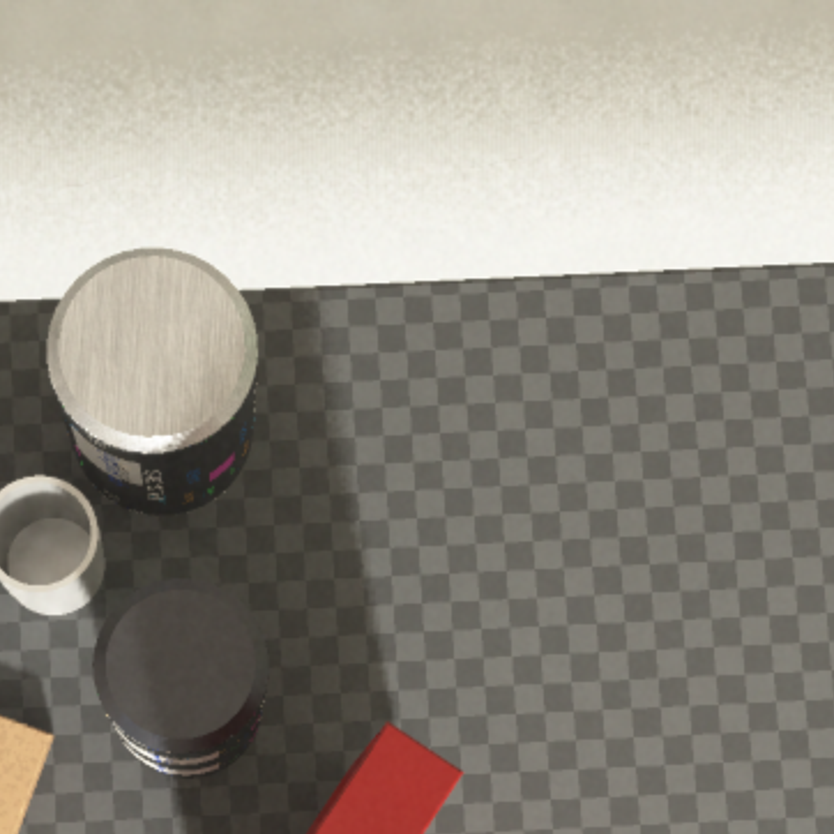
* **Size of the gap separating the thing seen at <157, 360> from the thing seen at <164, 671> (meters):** 0.041 metres
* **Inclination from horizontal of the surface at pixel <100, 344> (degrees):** 0°
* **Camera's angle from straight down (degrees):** 13°
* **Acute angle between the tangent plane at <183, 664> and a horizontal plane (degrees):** 0°
